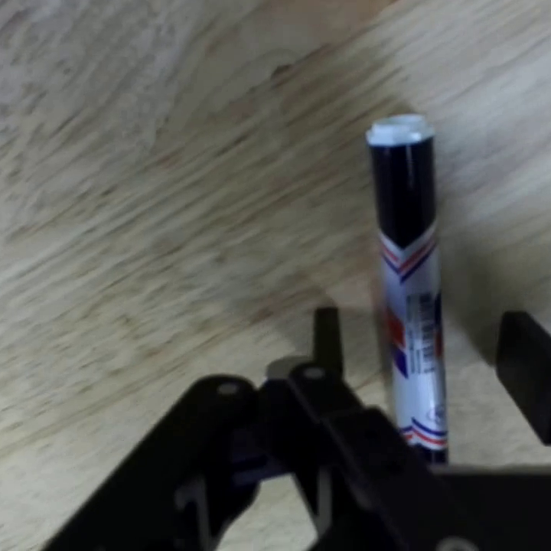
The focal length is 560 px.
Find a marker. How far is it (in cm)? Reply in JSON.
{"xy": [409, 305], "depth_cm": 14.8}
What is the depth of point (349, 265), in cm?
16.0
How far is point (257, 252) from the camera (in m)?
0.159
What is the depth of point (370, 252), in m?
0.159
